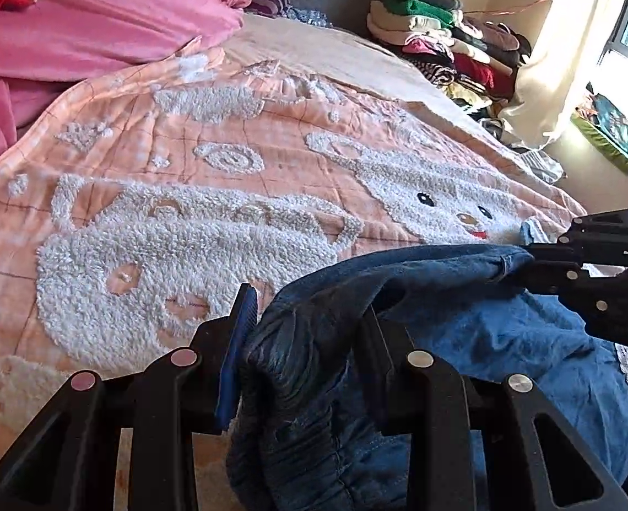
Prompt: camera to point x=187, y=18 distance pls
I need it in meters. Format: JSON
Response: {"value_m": 0.481}

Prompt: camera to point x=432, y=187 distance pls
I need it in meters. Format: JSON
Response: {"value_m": 0.430}

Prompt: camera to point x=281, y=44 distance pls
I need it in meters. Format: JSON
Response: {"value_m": 0.857}

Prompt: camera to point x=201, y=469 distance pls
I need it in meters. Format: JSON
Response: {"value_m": 0.139}

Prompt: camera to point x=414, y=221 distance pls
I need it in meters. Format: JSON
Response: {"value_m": 0.354}

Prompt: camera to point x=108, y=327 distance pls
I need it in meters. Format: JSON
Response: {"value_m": 0.175}

